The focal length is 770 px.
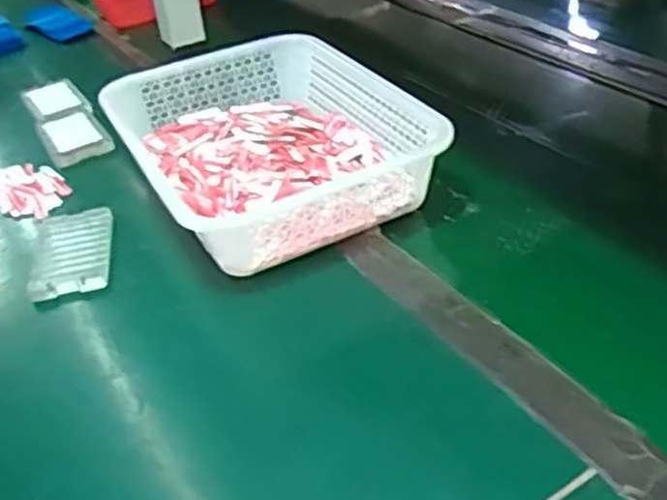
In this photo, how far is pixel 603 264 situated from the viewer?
652 millimetres

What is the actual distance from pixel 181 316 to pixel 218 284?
0.043 m

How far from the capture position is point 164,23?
0.903 metres

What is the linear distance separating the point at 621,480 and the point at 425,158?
329 mm

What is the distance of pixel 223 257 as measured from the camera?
679mm

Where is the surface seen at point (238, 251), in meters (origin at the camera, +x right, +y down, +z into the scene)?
(-0.082, 0.001, 0.671)

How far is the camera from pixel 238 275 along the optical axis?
0.694 metres

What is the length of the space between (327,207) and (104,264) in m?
0.226

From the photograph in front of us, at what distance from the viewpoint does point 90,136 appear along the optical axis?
3.174 feet

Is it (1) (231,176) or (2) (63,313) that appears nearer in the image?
(2) (63,313)

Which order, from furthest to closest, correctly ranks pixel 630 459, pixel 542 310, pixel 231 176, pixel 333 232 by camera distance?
pixel 231 176 → pixel 333 232 → pixel 542 310 → pixel 630 459

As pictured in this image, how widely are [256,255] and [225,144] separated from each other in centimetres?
20.5

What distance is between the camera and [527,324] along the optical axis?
621 millimetres

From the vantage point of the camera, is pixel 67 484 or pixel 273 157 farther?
pixel 273 157

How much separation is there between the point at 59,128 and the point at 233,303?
441mm

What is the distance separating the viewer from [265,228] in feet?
2.166

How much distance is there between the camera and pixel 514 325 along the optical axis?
0.625m

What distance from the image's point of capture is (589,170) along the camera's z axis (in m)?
0.796

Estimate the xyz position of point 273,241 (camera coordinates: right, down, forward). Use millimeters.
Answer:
(-52, -8, 673)

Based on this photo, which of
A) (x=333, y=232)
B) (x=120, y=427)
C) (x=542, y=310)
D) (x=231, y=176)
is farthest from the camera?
(x=231, y=176)

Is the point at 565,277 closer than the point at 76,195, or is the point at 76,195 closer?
the point at 565,277

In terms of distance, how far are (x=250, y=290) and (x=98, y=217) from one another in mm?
193

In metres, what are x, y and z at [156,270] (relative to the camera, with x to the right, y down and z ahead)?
(-0.165, 0.019, 0.725)
